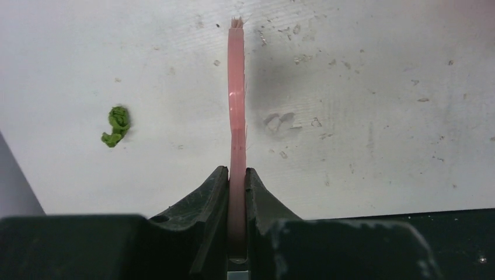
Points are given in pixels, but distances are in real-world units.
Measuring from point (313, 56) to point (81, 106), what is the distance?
0.319m

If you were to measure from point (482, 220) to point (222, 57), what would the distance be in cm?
39.9

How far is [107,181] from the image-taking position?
1.297ft

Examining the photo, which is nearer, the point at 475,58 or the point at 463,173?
the point at 475,58

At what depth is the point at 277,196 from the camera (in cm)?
36.2

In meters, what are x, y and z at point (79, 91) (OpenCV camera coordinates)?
(-0.229, -0.072, 0.345)

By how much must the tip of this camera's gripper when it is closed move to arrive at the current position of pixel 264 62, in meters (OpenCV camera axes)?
(0.027, -0.112, 0.148)

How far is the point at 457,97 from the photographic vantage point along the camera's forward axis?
11.09 inches

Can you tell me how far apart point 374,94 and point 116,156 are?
1.185ft

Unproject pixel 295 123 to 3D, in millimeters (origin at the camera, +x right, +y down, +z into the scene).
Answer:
(62, -24, 319)

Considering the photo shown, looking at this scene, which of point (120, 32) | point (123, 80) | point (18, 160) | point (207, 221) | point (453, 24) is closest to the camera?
point (207, 221)

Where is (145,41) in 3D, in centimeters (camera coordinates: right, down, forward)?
(-12.3, -12.5, 30.7)

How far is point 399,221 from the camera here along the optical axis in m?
0.349

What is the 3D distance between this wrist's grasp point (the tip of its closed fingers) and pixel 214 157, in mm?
207

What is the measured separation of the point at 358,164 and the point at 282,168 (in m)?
0.098

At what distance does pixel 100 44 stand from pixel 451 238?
0.536 meters

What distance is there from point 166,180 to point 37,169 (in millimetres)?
221

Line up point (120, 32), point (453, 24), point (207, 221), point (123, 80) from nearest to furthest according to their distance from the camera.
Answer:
1. point (207, 221)
2. point (453, 24)
3. point (120, 32)
4. point (123, 80)

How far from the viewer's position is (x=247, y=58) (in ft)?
0.979

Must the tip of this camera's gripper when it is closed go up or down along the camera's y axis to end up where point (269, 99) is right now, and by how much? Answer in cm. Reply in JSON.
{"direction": "up", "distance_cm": 7.1}

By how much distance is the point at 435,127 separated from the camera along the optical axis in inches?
11.69

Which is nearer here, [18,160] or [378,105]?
[378,105]

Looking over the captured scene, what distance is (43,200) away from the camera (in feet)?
1.415

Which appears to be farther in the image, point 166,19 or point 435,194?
point 435,194

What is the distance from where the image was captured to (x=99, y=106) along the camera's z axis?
350 millimetres

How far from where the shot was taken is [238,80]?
0.482ft

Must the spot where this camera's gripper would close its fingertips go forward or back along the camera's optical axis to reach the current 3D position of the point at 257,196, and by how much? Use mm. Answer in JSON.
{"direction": "back", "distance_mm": 52}
